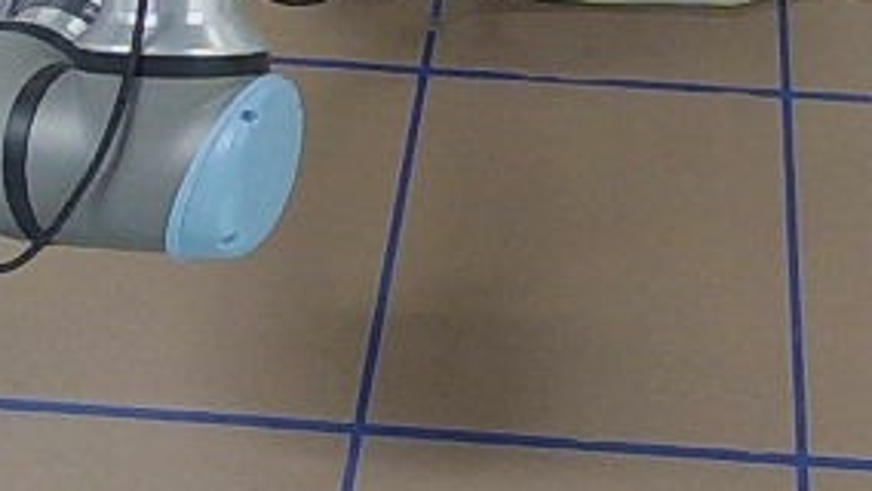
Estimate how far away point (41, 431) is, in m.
1.024
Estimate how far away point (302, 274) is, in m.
1.111
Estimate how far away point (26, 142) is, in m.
0.671
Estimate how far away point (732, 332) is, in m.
1.079
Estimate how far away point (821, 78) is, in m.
1.252
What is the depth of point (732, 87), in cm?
124.6
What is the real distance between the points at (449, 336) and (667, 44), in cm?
41.6
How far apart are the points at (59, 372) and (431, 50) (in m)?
0.497
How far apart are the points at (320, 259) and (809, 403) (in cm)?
48.8
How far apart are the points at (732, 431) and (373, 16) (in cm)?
61.4
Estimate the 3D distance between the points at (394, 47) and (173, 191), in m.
0.622
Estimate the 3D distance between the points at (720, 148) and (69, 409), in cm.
67.6
